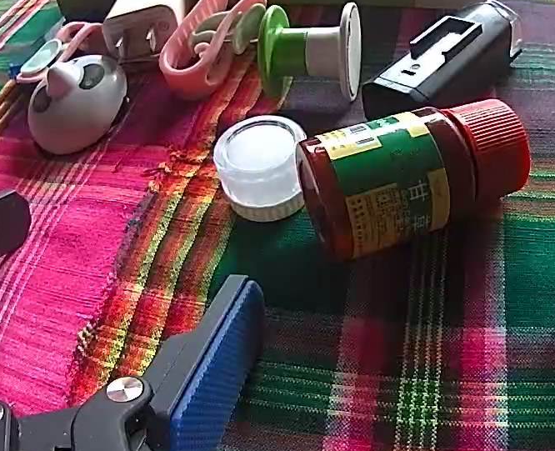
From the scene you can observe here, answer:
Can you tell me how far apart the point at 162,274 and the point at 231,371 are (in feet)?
0.16

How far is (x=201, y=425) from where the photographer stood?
0.09m

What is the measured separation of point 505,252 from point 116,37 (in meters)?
0.17

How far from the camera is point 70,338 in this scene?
13.6 cm

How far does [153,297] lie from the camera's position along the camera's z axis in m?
0.14

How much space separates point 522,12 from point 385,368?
17.2 cm

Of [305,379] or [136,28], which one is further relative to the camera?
[136,28]

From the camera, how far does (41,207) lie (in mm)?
171

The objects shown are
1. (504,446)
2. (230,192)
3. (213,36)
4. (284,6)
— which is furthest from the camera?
(284,6)

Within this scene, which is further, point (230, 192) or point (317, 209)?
point (230, 192)

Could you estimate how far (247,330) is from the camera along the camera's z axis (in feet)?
0.38

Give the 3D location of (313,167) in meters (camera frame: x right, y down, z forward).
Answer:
(0.008, -0.013, 0.116)

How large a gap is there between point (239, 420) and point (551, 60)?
6.67 inches

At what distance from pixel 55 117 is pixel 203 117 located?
59 millimetres

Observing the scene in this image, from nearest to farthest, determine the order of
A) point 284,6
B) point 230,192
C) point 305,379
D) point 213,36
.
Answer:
1. point 305,379
2. point 230,192
3. point 213,36
4. point 284,6

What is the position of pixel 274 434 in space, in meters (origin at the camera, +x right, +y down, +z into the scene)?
(-0.003, 0.047, 0.110)

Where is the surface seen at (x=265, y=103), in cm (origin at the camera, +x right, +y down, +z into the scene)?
(-0.5, -4.4, 18.3)

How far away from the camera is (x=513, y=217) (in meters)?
0.13

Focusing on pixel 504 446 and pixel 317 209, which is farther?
pixel 317 209

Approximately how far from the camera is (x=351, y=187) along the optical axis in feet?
0.37

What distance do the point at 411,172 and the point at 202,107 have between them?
10.1 centimetres

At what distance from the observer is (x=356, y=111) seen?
0.17m

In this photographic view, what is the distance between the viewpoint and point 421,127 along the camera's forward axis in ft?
0.38
